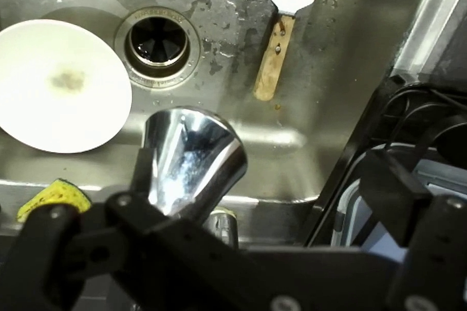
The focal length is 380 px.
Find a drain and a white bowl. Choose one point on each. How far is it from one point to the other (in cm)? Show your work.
Drain: pixel (156, 40), depth ≈ 51.2 cm
White bowl: pixel (53, 81), depth ≈ 47.7 cm
Difference in the image plane ≈ 14.0 cm
Depth difference = 51.2 − 47.7 = 3.5 cm
Total distance = √(difference in the image plane² + depth difference²) = √(14.0² + 3.5²) = 14.4 cm
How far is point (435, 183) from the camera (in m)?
0.302
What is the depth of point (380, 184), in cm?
14.7
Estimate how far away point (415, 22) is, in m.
0.354
